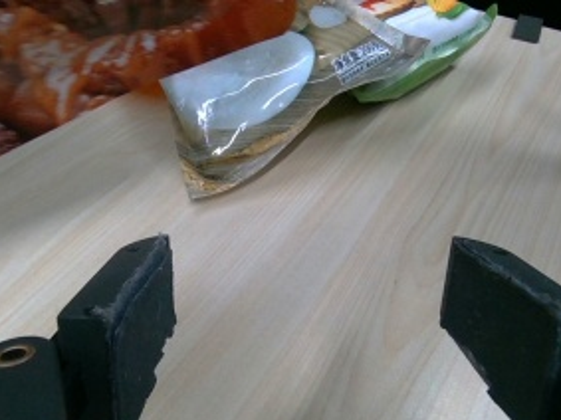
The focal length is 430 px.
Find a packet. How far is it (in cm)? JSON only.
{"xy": [246, 100], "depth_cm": 22.7}
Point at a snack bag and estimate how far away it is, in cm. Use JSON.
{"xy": [439, 20], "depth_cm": 26.3}
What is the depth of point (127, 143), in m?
0.253
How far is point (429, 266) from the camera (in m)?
0.200
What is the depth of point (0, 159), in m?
0.242
